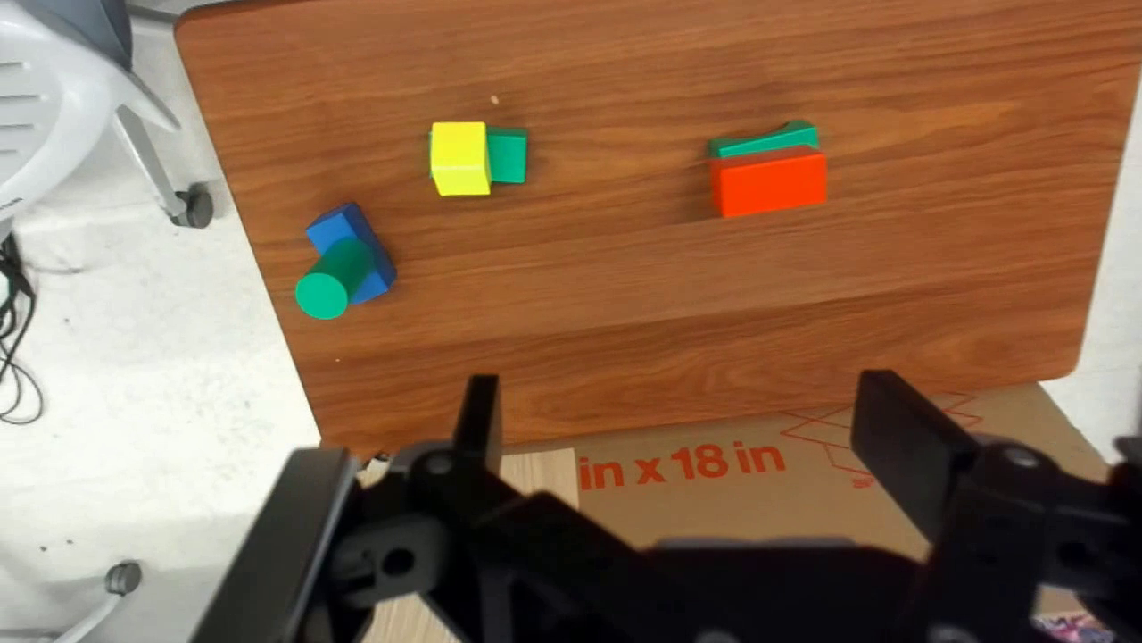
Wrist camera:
Suppose I mirror this picture across its horizontal axis. Would the blue block @ (337,227) then appear on the right or left?
A) right B) left
B)
To spot the green cylindrical block @ (332,282) near the end of an edge-to-edge sweep of the photo, should the sweep begin at the left or right edge?
A) right B) left
A)
